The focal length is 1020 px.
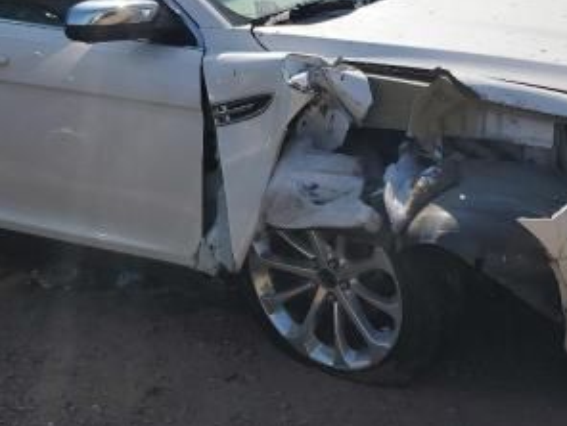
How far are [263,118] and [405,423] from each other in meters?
1.06

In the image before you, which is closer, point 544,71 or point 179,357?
point 544,71

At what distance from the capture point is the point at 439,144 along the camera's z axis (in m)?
3.21

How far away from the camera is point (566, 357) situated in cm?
357

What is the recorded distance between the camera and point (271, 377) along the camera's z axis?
357cm

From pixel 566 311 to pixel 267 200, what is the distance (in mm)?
975

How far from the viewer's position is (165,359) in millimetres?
3713

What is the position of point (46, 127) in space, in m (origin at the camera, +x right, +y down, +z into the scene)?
(-0.87, -0.31, 3.71)

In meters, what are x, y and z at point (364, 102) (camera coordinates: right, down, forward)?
(0.25, -0.34, 3.16)

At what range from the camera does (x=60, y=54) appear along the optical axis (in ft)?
11.9

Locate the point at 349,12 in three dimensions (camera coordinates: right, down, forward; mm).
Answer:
(239, -724, 3656)

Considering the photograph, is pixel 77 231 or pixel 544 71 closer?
pixel 544 71

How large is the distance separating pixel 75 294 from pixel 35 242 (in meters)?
0.28

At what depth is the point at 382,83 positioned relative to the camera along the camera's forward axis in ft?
10.6

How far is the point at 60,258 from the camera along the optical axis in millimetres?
4489

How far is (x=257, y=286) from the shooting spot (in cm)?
354

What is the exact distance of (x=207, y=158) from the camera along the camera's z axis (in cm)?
347

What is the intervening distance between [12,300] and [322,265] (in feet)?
4.90

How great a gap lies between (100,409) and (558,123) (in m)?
1.74

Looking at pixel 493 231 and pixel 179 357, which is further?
pixel 179 357

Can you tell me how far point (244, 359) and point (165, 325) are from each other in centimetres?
42
